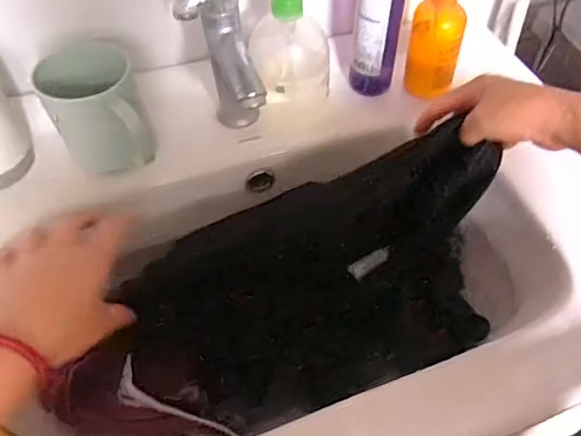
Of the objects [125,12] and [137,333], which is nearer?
[137,333]

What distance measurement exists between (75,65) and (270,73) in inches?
7.14

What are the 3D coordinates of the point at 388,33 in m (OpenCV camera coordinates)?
(0.103, -0.192, 0.516)

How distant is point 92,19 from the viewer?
0.533 meters

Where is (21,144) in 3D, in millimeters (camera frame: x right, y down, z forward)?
(-252, -71, 524)

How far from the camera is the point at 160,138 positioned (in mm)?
548

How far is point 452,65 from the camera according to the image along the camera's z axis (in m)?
0.539

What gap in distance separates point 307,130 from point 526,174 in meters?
0.238

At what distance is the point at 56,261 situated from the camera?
14.41 inches

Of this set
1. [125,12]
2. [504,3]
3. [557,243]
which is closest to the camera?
[557,243]

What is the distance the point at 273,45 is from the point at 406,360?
347 millimetres

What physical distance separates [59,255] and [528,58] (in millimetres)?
593

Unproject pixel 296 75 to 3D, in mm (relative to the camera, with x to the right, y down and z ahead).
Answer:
(8, -153, 548)

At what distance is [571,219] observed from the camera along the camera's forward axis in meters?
0.454

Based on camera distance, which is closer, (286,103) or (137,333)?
(137,333)

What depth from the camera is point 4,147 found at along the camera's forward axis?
510mm

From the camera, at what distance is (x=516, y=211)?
0.492m

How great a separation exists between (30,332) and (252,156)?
0.291 metres

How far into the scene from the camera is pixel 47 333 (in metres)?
0.329

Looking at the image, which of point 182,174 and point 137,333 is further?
point 182,174

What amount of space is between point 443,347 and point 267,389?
6.71 inches

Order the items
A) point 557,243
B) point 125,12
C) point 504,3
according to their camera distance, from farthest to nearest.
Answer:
1. point 504,3
2. point 125,12
3. point 557,243

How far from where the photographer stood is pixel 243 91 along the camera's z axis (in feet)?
1.424
